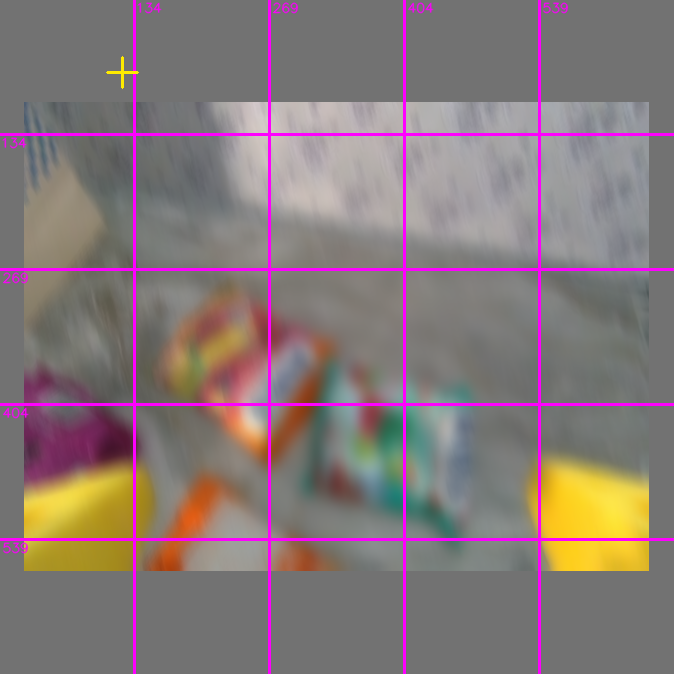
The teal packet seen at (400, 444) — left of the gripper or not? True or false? False
